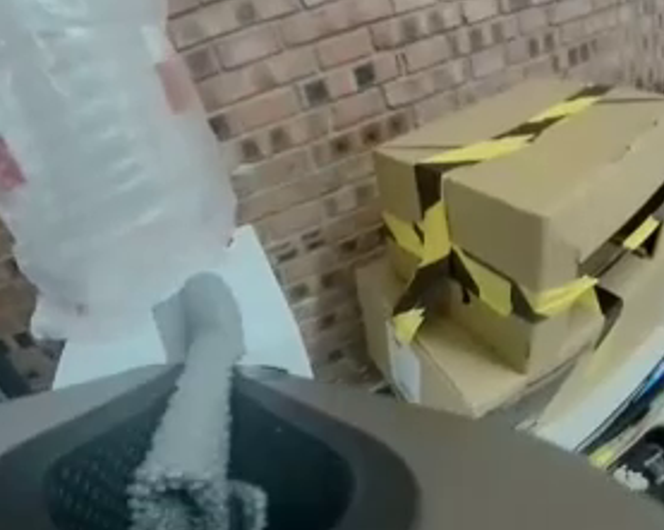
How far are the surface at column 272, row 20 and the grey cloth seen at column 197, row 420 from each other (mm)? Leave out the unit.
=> 652
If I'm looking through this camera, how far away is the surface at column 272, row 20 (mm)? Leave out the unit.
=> 541
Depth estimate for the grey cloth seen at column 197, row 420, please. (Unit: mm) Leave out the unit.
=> 87
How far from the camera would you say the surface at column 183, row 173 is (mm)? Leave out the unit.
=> 352
